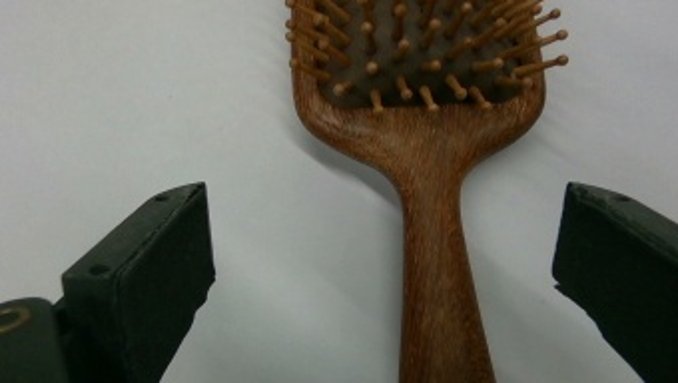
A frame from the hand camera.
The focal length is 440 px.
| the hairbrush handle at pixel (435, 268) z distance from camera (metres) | 0.120 |
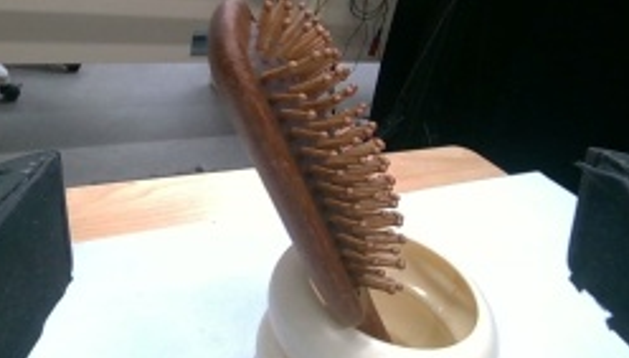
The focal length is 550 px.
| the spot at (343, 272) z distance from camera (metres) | 0.201 |
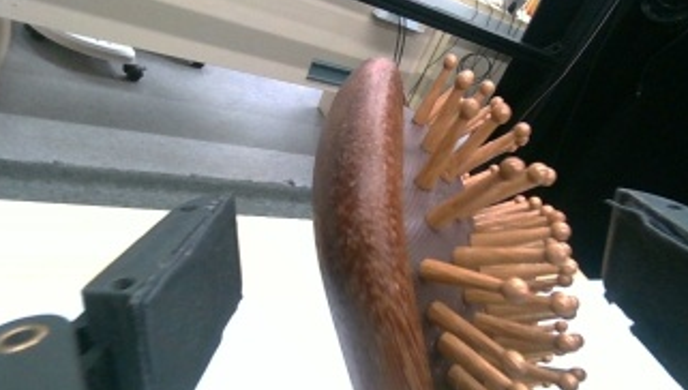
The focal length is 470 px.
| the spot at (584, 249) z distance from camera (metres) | 1.348 |
